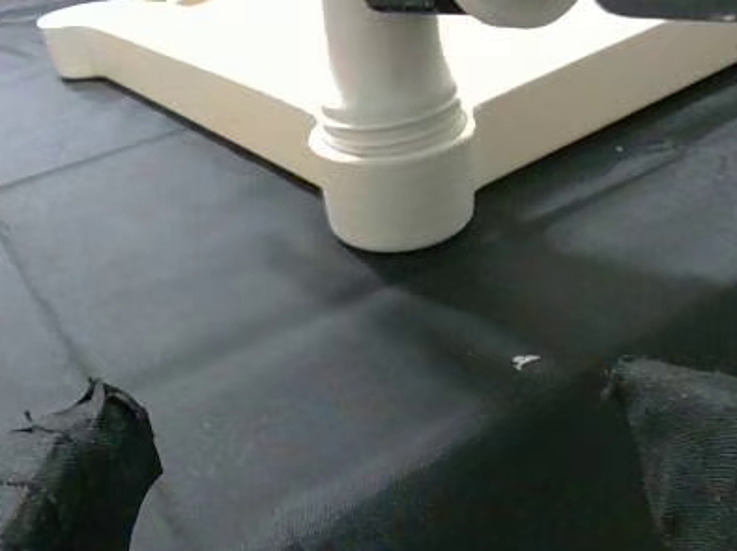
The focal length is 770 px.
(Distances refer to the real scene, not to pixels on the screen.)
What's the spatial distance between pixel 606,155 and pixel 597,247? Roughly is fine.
3 inches
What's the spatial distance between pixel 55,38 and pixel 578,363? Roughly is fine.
16 inches
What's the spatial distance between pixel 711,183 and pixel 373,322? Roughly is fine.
5 inches
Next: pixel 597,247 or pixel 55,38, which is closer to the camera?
pixel 597,247
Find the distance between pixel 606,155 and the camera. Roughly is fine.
12 inches
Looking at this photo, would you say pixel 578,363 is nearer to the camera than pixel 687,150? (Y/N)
Y
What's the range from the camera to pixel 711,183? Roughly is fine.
11 inches
